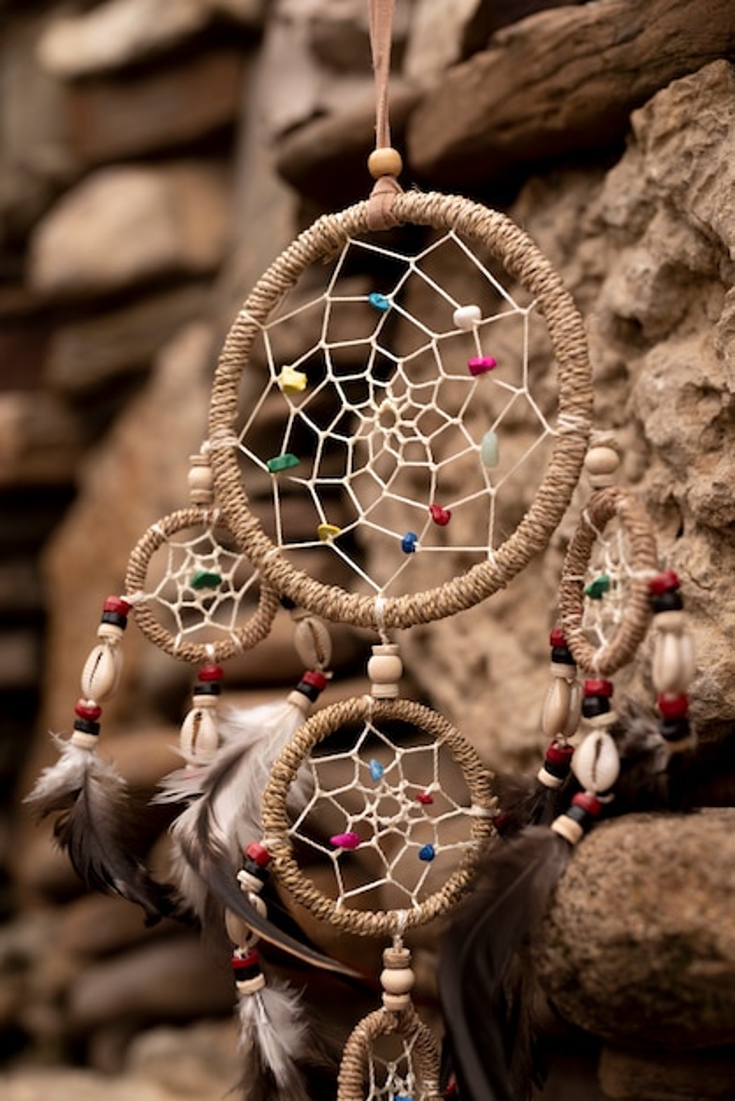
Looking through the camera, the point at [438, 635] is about 67.1 cm away.
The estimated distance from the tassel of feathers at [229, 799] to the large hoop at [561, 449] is 14.7 cm.
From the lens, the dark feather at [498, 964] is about 48.5 cm away.
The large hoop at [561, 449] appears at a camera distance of 50.5 cm.
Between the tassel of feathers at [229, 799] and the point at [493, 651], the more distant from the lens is the point at [493, 651].
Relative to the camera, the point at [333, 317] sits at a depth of 69.6 cm.
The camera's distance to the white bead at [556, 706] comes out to 51.4 cm.
